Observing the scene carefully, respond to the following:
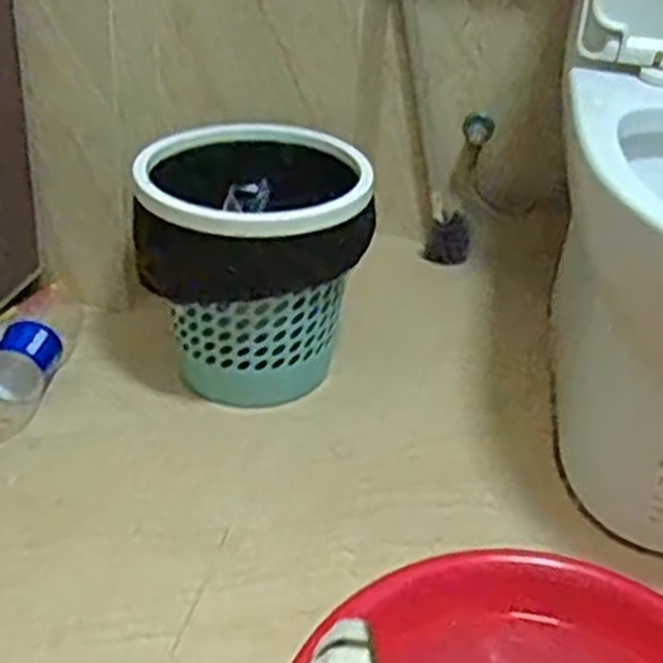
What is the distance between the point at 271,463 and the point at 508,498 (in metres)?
0.266

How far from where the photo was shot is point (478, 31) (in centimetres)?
123.2

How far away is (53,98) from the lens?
3.695 feet

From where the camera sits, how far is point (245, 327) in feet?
3.348

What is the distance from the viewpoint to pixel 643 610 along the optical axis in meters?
0.700

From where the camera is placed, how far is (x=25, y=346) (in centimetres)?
107.7

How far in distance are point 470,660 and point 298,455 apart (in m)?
0.380

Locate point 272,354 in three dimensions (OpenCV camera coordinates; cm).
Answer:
(-6.6, 2.5, 104.1)

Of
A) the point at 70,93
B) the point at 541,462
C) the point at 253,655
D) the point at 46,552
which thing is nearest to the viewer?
the point at 253,655

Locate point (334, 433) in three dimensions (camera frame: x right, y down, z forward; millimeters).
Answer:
(5, 119, 1069)

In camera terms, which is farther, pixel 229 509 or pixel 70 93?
pixel 70 93

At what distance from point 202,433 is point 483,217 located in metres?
0.584

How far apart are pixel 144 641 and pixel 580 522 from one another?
1.482 feet

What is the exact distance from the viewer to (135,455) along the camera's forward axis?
3.332 ft

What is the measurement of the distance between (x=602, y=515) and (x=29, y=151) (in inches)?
32.10

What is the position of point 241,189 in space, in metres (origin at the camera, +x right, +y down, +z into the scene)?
(-0.111, -0.178, 1.116)

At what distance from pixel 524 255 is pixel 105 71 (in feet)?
2.230

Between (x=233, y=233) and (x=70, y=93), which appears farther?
(x=70, y=93)

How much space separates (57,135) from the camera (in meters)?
1.149

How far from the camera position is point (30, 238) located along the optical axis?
1187 mm

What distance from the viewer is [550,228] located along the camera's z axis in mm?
1357

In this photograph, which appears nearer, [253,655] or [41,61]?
[253,655]

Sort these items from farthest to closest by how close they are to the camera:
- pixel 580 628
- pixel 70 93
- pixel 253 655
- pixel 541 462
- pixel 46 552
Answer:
pixel 70 93 → pixel 541 462 → pixel 46 552 → pixel 253 655 → pixel 580 628
